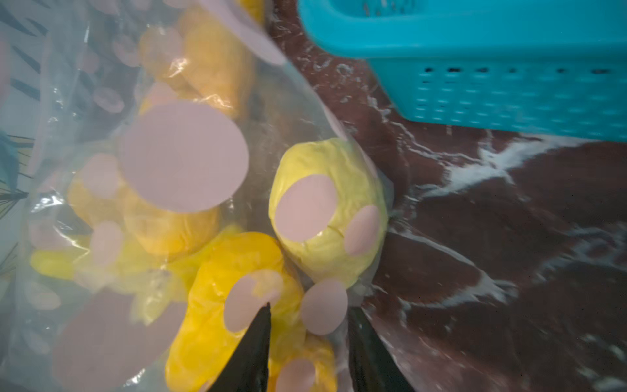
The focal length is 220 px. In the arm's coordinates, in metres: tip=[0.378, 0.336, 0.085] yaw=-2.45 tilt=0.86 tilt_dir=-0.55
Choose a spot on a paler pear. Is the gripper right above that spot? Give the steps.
Paler pear: at (326, 203)
Spot straight below the gripper: (342, 302)
Gap right in the picture ≈ 0.010 m (measured parallel to the ground, though from here the point appears left of the landing spot)
Gap up in the picture ≈ 0.045 m
Picture right, in the arm's axes = (cos(yaw), sin(yaw)) = (cos(-2.45), sin(-2.45)) = (-0.770, -0.638)
Picture up, in the arm's axes = (-sin(yaw), cos(yaw)) = (0.638, -0.770)
Move = gap right × picture right + gap up × picture up = 0.010 × (-0.770, -0.638) + 0.045 × (0.638, -0.770) = (0.021, -0.041) m
New position = tip + move = (0.378, 0.336) + (0.021, -0.041) = (0.399, 0.295) m
Length of the move = √(0.021² + (-0.041)²) = 0.046 m
Lined up (within 0.02 m)? 0.046 ≥ 0.02, so no
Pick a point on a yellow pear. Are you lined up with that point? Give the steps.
Yellow pear: at (291, 327)
Spot straight below the gripper: (342, 302)
Gap right in the picture ≈ -0.009 m
Gap up in the picture ≈ -0.004 m
Picture right, in the arm's axes = (cos(yaw), sin(yaw)) = (cos(-2.45), sin(-2.45)) = (-0.770, -0.638)
Picture up, in the arm's axes = (-sin(yaw), cos(yaw)) = (0.638, -0.770)
Move = gap right × picture right + gap up × picture up = -0.009 × (-0.770, -0.638) + (-0.004) × (0.638, -0.770) = (0.004, 0.009) m
New position = tip + move = (0.378, 0.336) + (0.004, 0.009) = (0.382, 0.345) m
Length of the move = √(0.004² + 0.009²) = 0.010 m
Lined up (within 0.02 m)? 0.010 < 0.02, so yes
